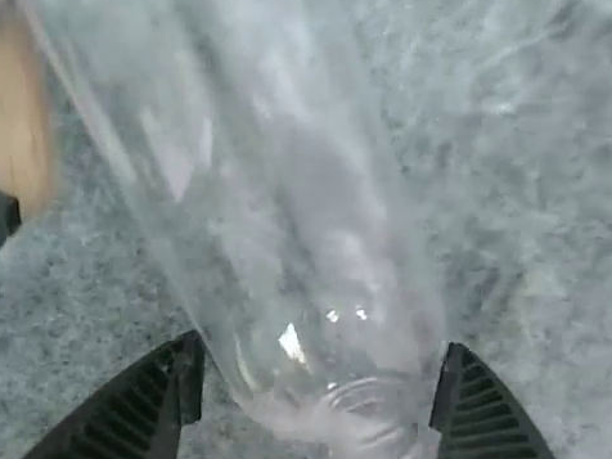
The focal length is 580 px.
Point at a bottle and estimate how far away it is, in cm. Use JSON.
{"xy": [208, 66], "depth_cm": 11.6}
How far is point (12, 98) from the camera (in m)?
0.11
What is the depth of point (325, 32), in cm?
11.5
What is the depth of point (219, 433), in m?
0.14
